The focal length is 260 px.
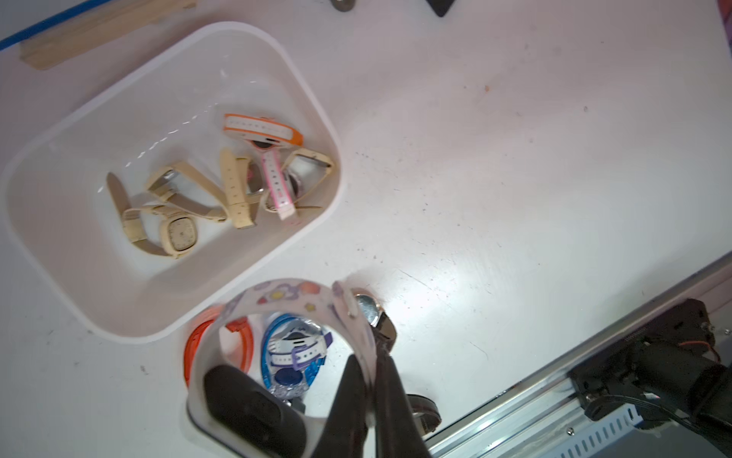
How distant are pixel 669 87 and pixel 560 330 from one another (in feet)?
1.011

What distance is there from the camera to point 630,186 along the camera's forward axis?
31.5 centimetres

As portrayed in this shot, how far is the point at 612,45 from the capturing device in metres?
0.297

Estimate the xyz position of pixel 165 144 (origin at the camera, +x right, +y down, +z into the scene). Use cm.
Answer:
(-19.8, -7.4, 25.1)

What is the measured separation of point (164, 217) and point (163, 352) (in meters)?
0.140

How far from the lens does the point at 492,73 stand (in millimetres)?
284

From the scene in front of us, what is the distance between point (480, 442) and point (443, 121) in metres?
0.370

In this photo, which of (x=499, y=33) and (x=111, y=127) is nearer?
(x=111, y=127)

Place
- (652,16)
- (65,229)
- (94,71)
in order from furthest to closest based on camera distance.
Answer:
(652,16), (94,71), (65,229)

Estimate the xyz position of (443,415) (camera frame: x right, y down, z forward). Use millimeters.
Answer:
(93, 218, 313)

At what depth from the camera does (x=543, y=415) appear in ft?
1.075

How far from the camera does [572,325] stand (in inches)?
12.72

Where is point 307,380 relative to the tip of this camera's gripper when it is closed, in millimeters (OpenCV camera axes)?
(-60, 97, 165)

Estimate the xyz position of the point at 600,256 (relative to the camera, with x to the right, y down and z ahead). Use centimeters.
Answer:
(29.2, 3.6, 31.9)

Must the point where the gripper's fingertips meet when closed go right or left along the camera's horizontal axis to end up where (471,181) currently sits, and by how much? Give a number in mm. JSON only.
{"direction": "right", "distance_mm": 119}

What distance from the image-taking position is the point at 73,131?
19.5 centimetres

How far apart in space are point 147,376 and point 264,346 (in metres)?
0.133

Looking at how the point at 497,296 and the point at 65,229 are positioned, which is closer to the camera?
the point at 65,229

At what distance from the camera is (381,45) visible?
0.876 feet

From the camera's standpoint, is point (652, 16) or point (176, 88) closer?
point (176, 88)

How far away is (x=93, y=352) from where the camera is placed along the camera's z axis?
261 mm

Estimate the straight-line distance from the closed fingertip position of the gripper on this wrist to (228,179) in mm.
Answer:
189

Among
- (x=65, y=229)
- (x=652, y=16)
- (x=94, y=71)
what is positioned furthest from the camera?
(x=652, y=16)

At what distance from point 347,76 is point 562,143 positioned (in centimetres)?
25.8

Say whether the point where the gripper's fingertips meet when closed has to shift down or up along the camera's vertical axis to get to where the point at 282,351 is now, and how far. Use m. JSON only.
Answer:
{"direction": "down", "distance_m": 0.065}

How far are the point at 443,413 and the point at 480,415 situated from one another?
0.050m

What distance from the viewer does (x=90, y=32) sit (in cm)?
21.8
